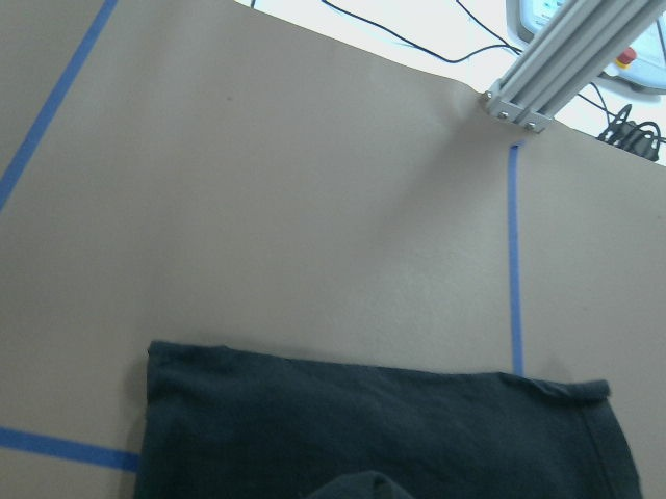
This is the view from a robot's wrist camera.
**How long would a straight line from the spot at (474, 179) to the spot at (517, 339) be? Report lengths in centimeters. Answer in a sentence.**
A string stretched from the spot at (474, 179) to the spot at (517, 339) would measure 15.6 centimetres.

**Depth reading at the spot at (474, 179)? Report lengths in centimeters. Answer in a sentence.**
The spot at (474, 179) appears at a camera distance of 46.3 centimetres.

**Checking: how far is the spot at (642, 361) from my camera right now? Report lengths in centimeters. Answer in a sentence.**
The distance from the camera to the spot at (642, 361) is 43.4 centimetres.

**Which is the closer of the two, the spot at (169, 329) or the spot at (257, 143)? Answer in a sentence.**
Of the two, the spot at (169, 329) and the spot at (257, 143), the one nearest the camera is the spot at (169, 329).

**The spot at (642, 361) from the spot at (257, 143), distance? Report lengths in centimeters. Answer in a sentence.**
Measured in 3D, the distance from the spot at (642, 361) to the spot at (257, 143) is 39.1 centimetres.

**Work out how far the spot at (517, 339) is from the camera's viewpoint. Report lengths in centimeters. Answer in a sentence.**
Relative to the camera, the spot at (517, 339) sits at a depth of 40.4 centimetres.

